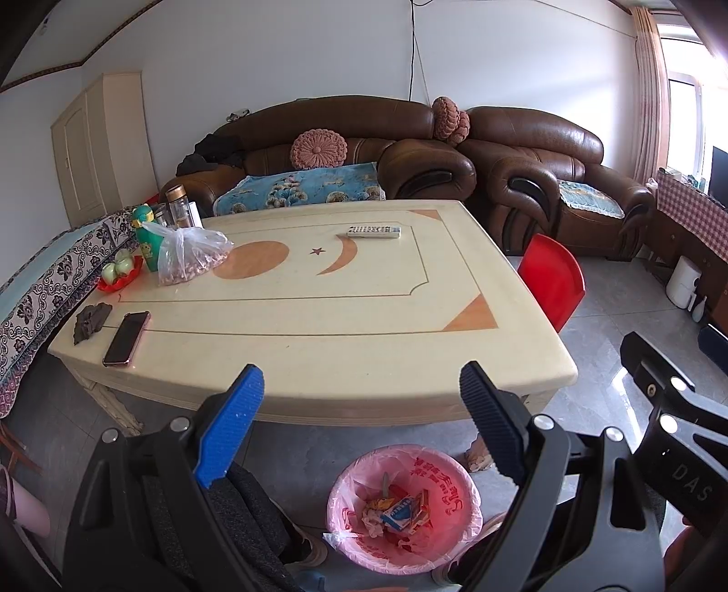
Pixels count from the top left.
camera proximity the spot at pixel (407, 430) vs the spot at pixel (373, 282)	The spot at pixel (373, 282)
the spot at pixel (373, 282) distance from the spot at pixel (161, 338)	45.5 cm
the spot at pixel (357, 190) depth from viewpoint	133.1 cm
the spot at pixel (161, 338)-the spot at pixel (330, 158) closer to camera	The spot at pixel (161, 338)
which farther the spot at pixel (425, 527) or the spot at pixel (168, 285)	The spot at pixel (168, 285)
est. distance the spot at pixel (330, 158) to the spot at pixel (357, 190)	48.4 cm
direct distance the spot at pixel (407, 430)–the spot at pixel (425, 527)	34.3 cm
